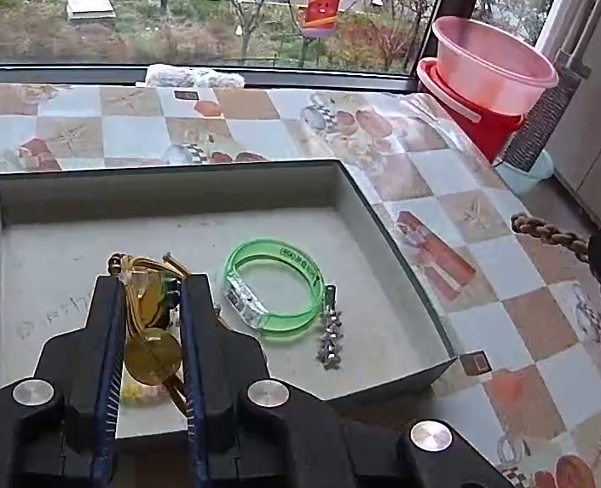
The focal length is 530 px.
how far away is point (x=366, y=325) from the camera in this shot
Use a full sentence. -> Relative to the camera, point (x=366, y=325) sits at a depth of 38.9 centimetres.
how far away is point (x=320, y=35) from the camera in this shot
Use a full sentence. -> Relative to the camera, point (x=320, y=35) sits at a depth of 139.9 centimetres.
how far away is point (x=85, y=188) from the camera in this shot
Use a full sentence. -> Relative to the camera, point (x=85, y=188) sits at a depth of 37.1 centimetres.
how far away is point (x=372, y=418) from the camera in this shot
Use a full sentence. -> Relative to the camera, point (x=372, y=418) sits at a depth of 33.9 centimetres.
how far away is point (x=583, y=16) from the camera in this shot
Use a full sentence. -> Relative to the camera, point (x=583, y=16) sits at a depth of 145.4 centimetres.
how far away is point (x=448, y=408) from the camera in this shot
Use a full sentence. -> Relative to the camera, point (x=448, y=408) sits at a depth of 35.9 centimetres.
What's the 3D distance point (x=372, y=418) to point (x=85, y=188)? Use a full sentence. -> Measured point to point, point (x=372, y=418) and point (x=85, y=188) are 26.6 centimetres apart.
From the camera, how far is point (x=548, y=286)? Use a full sentence. -> From the viewpoint of this photo, point (x=548, y=286) is 46.6 centimetres away.
